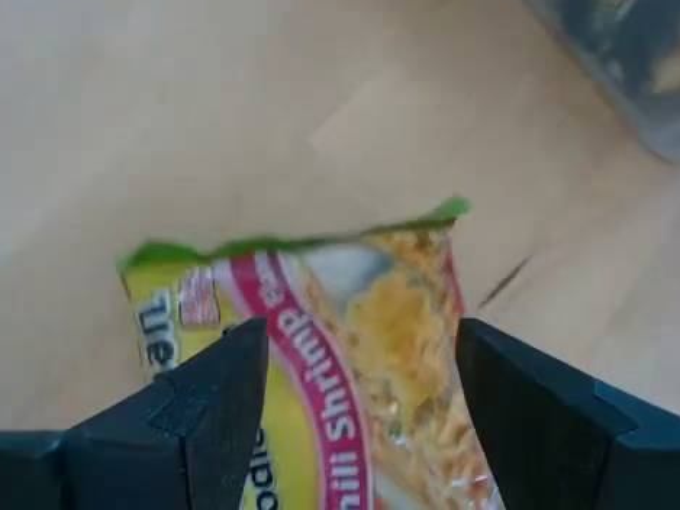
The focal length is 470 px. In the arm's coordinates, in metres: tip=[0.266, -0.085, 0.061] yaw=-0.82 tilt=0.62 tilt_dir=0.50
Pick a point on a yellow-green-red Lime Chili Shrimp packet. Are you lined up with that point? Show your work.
Yellow-green-red Lime Chili Shrimp packet: at (395, 302)
Where the gripper would land, going straight down: (331, 344)
Error right in the picture: about 0.021 m
Error up in the picture: about 0.013 m
Picture right, in the arm's axes = (cos(yaw), sin(yaw)) = (cos(-0.82), sin(-0.82)) = (0.682, -0.731)
Picture up, in the arm's axes = (-sin(yaw), cos(yaw)) = (0.731, 0.682)
Move = error right * picture right + error up * picture up = 0.021 * (0.682, -0.731) + 0.013 * (0.731, 0.682) = (0.024, -0.006) m
Goal = tip + move = (0.266, -0.085) + (0.024, -0.006) = (0.290, -0.091) m
Distance to move = sqrt(0.024^2 + (-0.006)^2) = 0.025 m
Lined up (within 0.02 m)? 0.025 >= 0.02, so no
